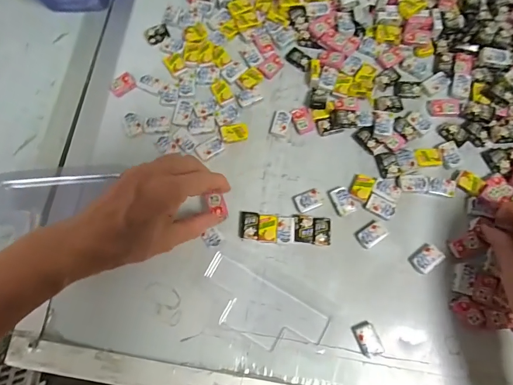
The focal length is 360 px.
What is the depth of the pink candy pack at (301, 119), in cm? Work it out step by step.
Endpoints: (297, 108), (307, 133)
True size ≈ 2.8 cm
Size in pixels = √((307 − 297)² + (133 − 108)²) = 27 px
Distance = focal length × true size / size in pixels = 360 × 2.8 / 27 = 37.3 cm
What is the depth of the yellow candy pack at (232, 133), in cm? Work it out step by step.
Endpoints: (220, 135), (248, 130)
True size ≈ 2.9 cm
Size in pixels = √((248 − 220)² + (135 − 130)²) = 28 px
Distance = focal length × true size / size in pixels = 360 × 2.9 / 28 = 37.3 cm
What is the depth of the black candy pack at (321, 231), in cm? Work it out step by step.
Endpoints: (322, 217), (321, 245)
True size ≈ 2.6 cm
Size in pixels = √((322 − 321)² + (245 − 217)²) = 28 px
Distance = focal length × true size / size in pixels = 360 × 2.6 / 28 = 33.4 cm
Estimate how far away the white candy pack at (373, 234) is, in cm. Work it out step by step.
Endpoints: (359, 243), (384, 225)
True size ≈ 2.9 cm
Size in pixels = √((384 − 359)² + (243 − 225)²) = 31 px
Distance = focal length × true size / size in pixels = 360 × 2.9 / 31 = 33.7 cm
